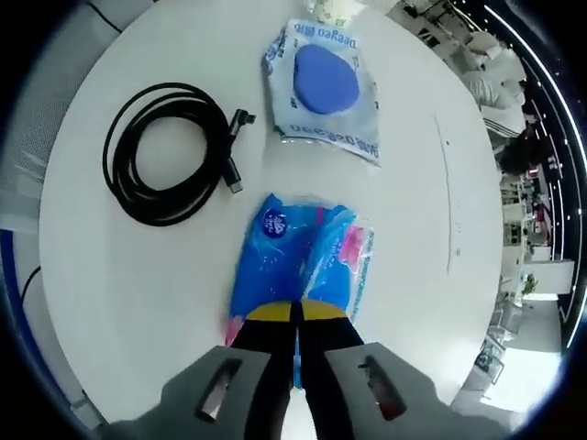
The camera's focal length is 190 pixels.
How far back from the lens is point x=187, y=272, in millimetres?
145 mm

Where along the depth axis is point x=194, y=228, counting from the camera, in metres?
0.151 m

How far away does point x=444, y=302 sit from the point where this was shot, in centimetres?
26.0 cm

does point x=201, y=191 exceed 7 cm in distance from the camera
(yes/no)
Yes

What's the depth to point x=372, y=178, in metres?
0.217 m

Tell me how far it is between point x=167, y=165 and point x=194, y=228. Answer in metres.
0.066 m

